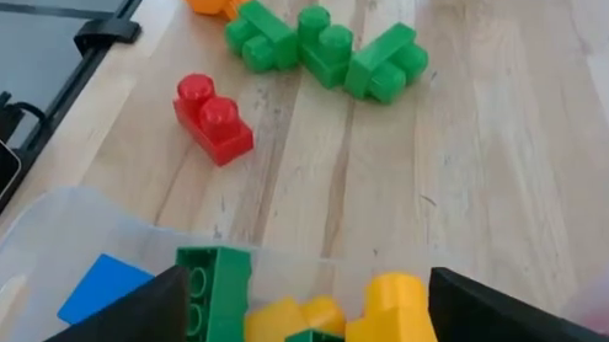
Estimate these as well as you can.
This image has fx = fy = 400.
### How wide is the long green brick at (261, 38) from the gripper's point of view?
61 millimetres, roughly.

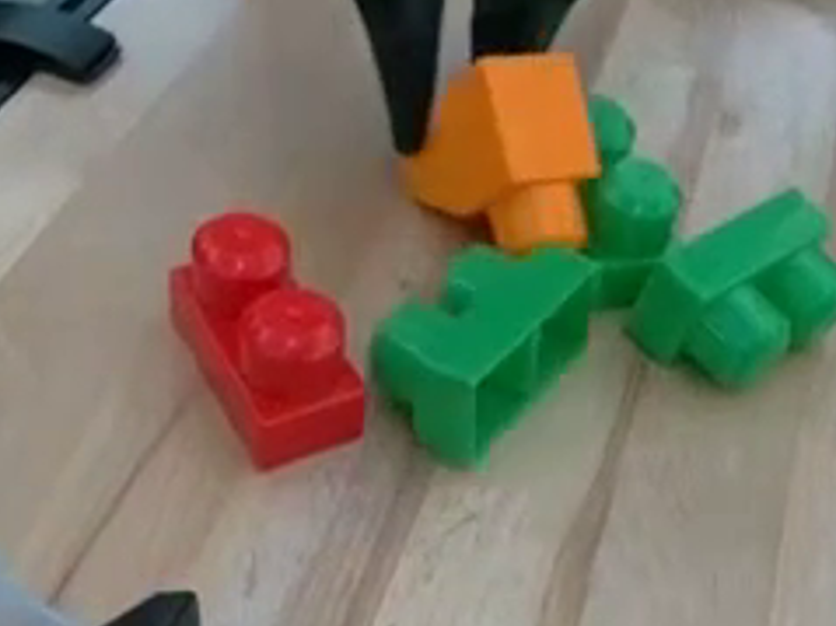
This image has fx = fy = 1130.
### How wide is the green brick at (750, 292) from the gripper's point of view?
41 millimetres, roughly.

